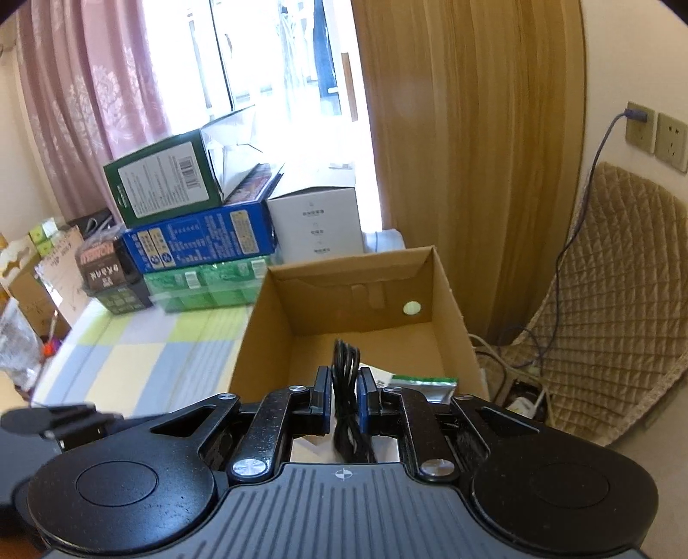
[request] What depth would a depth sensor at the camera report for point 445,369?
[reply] 0.384 m
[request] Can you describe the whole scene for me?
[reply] A black gripper is in front of an open cardboard box in a bright room. To the left, packages are stacked on a table near a window with a pink curtain. On the right are a wood-grain panel, a quilted tan cover and wall sockets with a cord plugged in.
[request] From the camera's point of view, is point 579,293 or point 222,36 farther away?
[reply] point 222,36
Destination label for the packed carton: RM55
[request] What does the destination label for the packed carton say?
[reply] RM55
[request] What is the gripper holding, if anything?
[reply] A bundled black cable
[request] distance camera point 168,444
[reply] 0.059 m
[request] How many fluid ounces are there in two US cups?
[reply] 16 fluid ounces
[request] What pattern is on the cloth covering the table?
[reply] Pastel checks
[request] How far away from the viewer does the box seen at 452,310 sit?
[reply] 0.313 m
